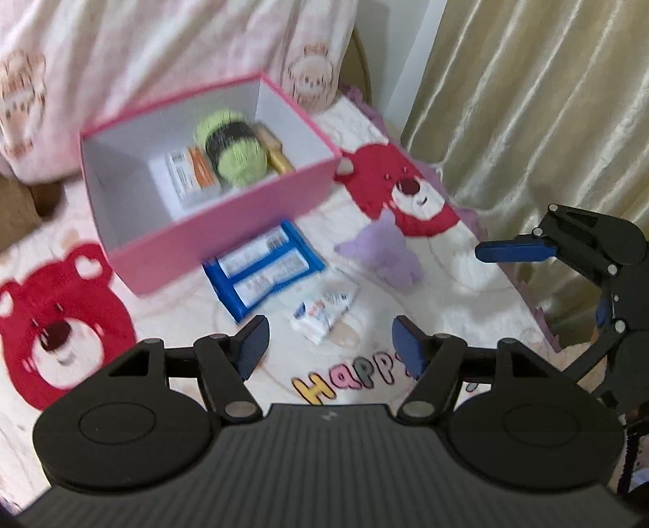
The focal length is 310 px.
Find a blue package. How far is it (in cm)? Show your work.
Pixel: (263, 268)
Endpoints: (217, 296), (305, 240)
Size in pixels = sqrt((305 - 217)**2 + (296 - 240)**2) = 104 px
Physical size ~ 12.9 cm
Depth = focal length * physical size / size in pixels = 310 * 12.9 / 104 = 38.5 cm
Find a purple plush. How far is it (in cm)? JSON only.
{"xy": [385, 254], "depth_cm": 38.5}
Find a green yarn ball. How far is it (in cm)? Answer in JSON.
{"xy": [233, 148], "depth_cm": 36.5}
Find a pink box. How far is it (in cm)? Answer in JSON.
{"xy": [226, 228], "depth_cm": 31.7}
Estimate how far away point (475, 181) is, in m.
0.741
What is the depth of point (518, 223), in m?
0.685
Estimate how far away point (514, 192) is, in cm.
66.1
